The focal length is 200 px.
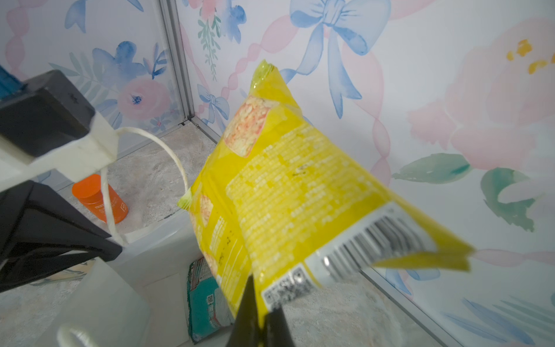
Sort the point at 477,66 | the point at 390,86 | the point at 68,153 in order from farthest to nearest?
the point at 390,86
the point at 477,66
the point at 68,153

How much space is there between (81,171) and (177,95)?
60.4 cm

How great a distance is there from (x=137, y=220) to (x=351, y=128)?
481mm

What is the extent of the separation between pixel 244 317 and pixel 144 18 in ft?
2.035

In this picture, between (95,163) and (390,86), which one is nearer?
(95,163)

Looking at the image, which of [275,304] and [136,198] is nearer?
[275,304]

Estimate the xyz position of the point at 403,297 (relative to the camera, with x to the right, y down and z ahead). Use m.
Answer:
(0.274, 0.256, 0.455)

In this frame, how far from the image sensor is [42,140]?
88 mm

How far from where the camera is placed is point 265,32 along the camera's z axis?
35.5cm

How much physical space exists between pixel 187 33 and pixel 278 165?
1.831ft

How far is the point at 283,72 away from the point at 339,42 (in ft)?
0.374

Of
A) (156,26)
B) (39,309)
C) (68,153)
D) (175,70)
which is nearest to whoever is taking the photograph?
(68,153)

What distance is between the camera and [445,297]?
0.400m

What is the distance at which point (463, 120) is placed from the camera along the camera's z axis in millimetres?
256

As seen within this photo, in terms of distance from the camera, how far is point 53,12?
0.327 metres

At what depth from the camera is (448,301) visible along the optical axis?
0.400 metres

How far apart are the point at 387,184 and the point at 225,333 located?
366mm

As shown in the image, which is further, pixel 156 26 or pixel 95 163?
pixel 156 26

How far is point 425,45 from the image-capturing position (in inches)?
9.55

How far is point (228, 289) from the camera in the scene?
9.9 cm

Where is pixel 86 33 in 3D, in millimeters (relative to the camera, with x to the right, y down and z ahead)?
(-395, -272, 375)

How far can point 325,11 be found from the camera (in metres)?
0.284

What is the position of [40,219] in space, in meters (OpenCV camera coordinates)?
(-0.165, 0.030, 0.123)
